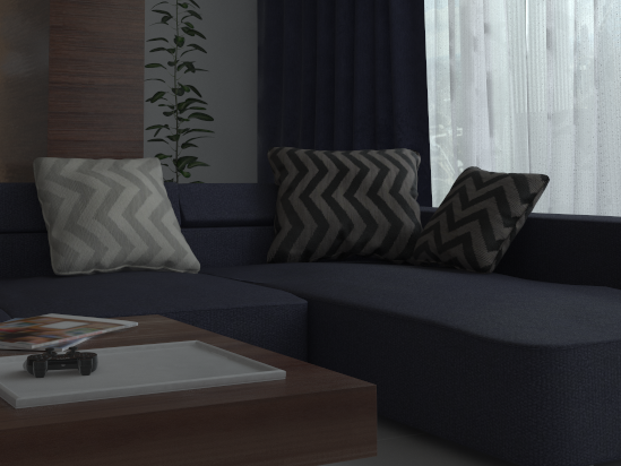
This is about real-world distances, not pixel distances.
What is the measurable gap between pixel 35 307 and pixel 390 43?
108 inches

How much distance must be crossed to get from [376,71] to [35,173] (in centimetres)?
218

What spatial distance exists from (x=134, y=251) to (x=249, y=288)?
0.47m

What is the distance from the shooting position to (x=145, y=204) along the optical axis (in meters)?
3.29

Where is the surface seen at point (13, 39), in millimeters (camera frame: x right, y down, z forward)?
(-1472, -949, 4788)

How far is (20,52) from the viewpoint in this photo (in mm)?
4666

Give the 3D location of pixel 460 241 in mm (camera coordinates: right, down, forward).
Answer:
(483, 22, 3309)

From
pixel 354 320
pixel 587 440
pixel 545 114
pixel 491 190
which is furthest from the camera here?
pixel 545 114

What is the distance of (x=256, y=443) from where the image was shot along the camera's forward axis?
4.59 feet

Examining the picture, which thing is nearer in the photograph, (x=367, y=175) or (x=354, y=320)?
(x=354, y=320)

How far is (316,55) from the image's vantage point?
5488 millimetres

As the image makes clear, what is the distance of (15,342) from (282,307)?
1.14 meters

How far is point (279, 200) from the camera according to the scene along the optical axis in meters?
3.75

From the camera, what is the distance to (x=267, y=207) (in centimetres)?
381

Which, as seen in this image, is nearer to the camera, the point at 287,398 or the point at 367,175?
the point at 287,398

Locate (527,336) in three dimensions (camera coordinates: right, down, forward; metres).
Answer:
(0.47, 0.22, 2.26)

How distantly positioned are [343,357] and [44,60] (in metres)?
2.30

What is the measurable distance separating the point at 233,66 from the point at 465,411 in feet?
12.9

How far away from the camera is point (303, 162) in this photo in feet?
12.4

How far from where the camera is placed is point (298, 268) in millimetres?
3355

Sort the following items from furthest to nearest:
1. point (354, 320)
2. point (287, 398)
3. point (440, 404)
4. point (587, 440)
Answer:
1. point (354, 320)
2. point (440, 404)
3. point (587, 440)
4. point (287, 398)

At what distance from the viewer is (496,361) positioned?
225 cm

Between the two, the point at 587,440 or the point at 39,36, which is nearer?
the point at 587,440
